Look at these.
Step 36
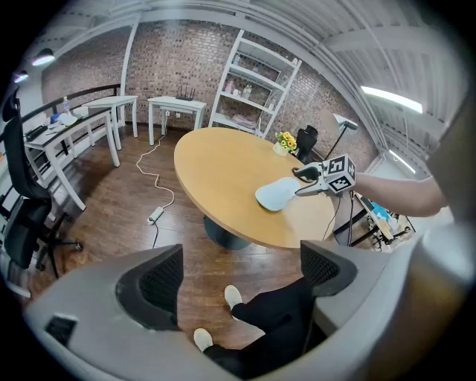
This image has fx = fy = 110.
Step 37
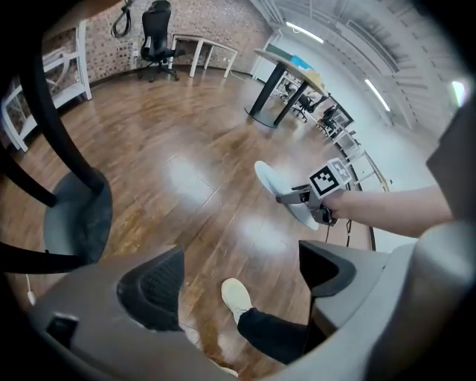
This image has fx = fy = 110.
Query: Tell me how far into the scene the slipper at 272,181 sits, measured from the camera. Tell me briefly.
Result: Roughly 36cm.
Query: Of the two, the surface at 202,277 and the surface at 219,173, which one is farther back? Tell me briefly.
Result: My answer is the surface at 219,173.
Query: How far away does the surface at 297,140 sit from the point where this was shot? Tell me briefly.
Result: The camera is 179cm from the surface at 297,140.
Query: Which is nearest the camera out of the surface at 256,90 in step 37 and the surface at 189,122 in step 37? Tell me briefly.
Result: It looks like the surface at 189,122 in step 37 is nearer.
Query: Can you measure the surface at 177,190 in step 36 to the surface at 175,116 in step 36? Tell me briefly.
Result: Straight line: 203cm.
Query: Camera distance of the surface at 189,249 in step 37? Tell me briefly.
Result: It's 46cm away.
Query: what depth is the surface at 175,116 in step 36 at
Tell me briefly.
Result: Close to 212cm.
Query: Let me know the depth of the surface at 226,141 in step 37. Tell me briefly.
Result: Somewhere near 92cm.
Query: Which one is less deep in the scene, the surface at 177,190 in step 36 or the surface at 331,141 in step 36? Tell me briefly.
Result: It's the surface at 177,190 in step 36.
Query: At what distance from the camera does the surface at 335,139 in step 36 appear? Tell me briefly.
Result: It's 286cm away.
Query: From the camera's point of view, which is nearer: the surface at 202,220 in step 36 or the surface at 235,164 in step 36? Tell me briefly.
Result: The surface at 235,164 in step 36 is the nearer one.
